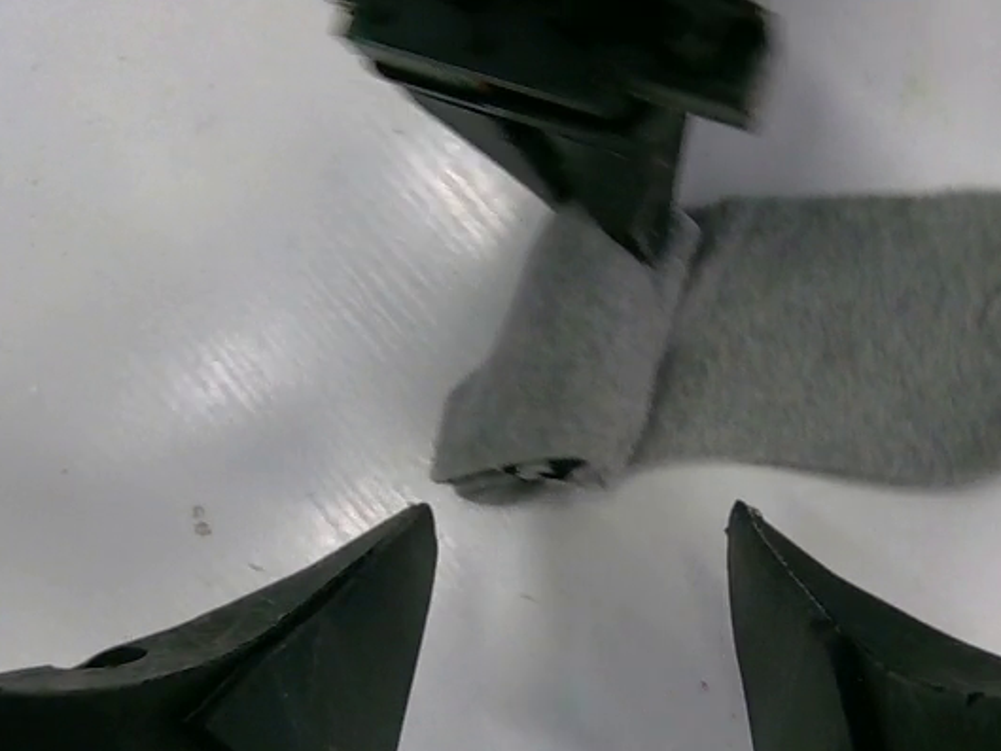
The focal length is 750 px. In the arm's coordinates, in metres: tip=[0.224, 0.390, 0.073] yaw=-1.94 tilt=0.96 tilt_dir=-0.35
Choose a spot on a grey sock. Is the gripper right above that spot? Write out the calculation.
Grey sock: pixel (926, 341)
Where the gripper would land: (593, 521)
Gap right in the image ≈ 0.095 m
Gap up in the image ≈ 0.052 m
Image right, in the arm's axes = (cos(yaw), sin(yaw)) = (cos(-1.94), sin(-1.94)) = (-0.361, -0.933)
Image up, in the arm's axes = (-sin(yaw), cos(yaw)) = (0.933, -0.361)
Move = gap right × image right + gap up × image up = 0.095 × (-0.361, -0.933) + 0.052 × (0.933, -0.361) = (0.014, -0.107) m
New position = tip + move = (0.224, 0.390) + (0.014, -0.107) = (0.238, 0.283) m
Distance to move = √(0.014² + (-0.107)²) = 0.108 m
Lined up (within 0.02 m)? 0.108 ≥ 0.02, so no
